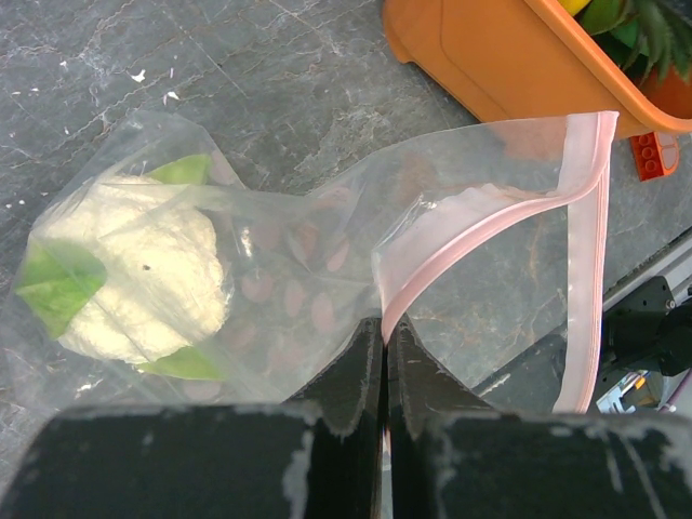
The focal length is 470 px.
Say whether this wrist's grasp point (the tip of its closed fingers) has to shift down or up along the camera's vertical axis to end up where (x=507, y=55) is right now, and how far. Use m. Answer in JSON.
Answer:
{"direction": "up", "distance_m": 0.170}

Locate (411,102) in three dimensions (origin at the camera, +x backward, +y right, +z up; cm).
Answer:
(-43.2, 6.2, 14.7)

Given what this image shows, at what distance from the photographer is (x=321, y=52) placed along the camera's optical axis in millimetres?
406

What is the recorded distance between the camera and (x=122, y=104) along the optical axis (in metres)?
0.351

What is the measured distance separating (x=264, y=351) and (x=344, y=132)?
19.5cm

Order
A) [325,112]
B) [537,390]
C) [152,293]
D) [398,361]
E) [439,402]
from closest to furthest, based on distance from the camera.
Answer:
[439,402] → [398,361] → [152,293] → [325,112] → [537,390]

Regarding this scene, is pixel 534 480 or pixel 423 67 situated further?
pixel 423 67

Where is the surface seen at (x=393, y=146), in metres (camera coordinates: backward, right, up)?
(-0.419, 0.043, 0.102)

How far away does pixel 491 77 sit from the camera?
0.366 m

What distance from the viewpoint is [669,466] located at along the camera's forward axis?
29 millimetres

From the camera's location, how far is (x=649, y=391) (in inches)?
19.88

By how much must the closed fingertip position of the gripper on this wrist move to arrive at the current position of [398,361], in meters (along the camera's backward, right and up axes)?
(0.050, -0.002, -0.003)

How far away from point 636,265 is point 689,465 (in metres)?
0.586

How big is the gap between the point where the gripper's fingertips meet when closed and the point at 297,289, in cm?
22.9

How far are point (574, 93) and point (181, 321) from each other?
0.318 m

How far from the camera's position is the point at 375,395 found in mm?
82

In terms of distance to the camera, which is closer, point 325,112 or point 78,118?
point 78,118

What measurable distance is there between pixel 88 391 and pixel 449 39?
0.365m

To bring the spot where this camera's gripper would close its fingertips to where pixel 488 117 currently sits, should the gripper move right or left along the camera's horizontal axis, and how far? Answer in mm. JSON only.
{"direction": "right", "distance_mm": 117}

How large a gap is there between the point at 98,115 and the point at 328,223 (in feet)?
0.589

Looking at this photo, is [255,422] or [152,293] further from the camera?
[152,293]

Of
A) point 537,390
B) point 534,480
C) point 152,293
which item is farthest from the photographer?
point 537,390

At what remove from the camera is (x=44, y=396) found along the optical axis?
0.320m

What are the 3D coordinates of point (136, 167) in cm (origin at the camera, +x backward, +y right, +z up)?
(-35.0, -14.9, 6.6)

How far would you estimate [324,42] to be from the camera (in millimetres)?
408

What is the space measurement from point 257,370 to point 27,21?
28.5 cm

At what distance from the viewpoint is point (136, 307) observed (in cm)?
30.6
